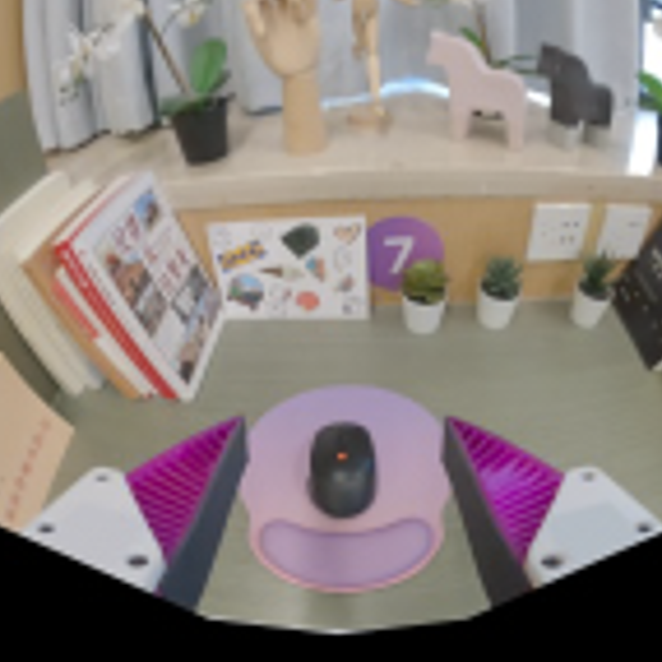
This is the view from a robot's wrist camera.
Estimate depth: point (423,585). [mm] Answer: 318 mm
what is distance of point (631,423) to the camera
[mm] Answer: 393 mm
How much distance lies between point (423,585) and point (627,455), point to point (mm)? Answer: 278 mm
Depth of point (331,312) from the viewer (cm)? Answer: 58.1 cm
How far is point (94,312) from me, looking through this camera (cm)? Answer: 39.9 cm
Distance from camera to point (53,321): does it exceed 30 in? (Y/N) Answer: N
